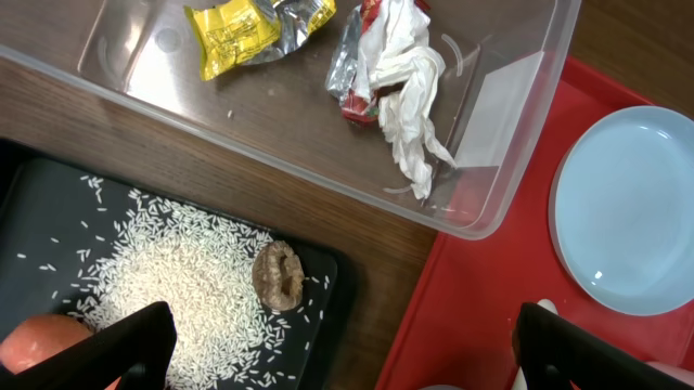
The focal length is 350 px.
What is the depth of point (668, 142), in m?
0.329
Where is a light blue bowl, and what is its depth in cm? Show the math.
Location: (622, 191)
Endpoints: (621, 111), (621, 311)
Apparent size = 311 − 111 = 200 px
Actual size ≈ 18.1 cm
Distance = focal length × actual size ÷ apparent size = 350 × 18.1 ÷ 200 = 31.7 cm
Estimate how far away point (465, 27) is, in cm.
30.4
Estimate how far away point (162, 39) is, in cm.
26.9
